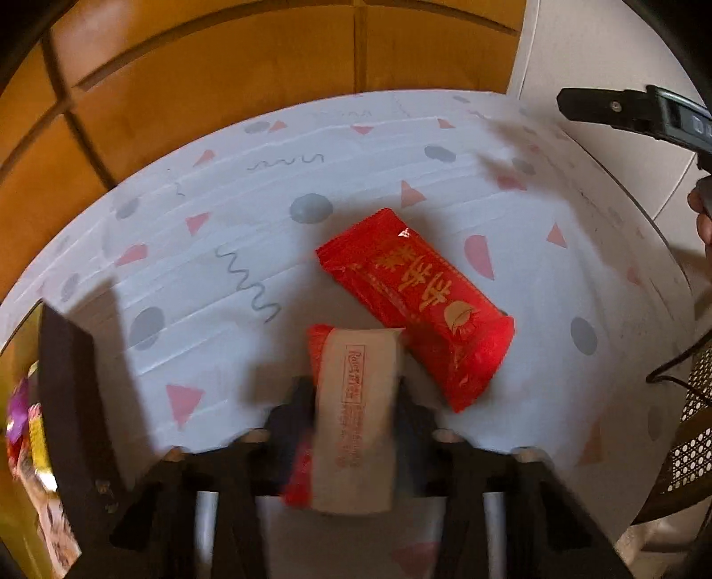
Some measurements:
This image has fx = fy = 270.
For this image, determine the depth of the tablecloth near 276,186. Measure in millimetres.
That's 196 mm.
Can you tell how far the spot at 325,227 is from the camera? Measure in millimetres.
175 mm, roughly.
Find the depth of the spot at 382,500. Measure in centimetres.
The spot at 382,500 sits about 8.8 cm away.
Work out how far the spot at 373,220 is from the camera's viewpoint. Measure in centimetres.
Around 16.6 cm.
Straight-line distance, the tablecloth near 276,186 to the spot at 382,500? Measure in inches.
roughly 8.5 in
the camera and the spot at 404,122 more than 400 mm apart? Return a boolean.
false
